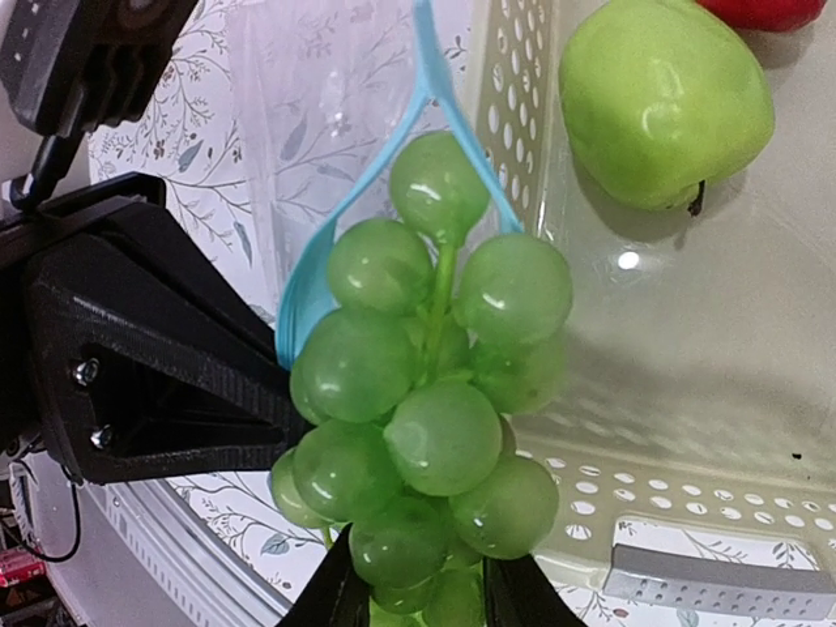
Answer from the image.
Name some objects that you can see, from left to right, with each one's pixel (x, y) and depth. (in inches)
green apple: [662, 101]; 4.1 in
white plastic basket: [702, 387]; 6.4 in

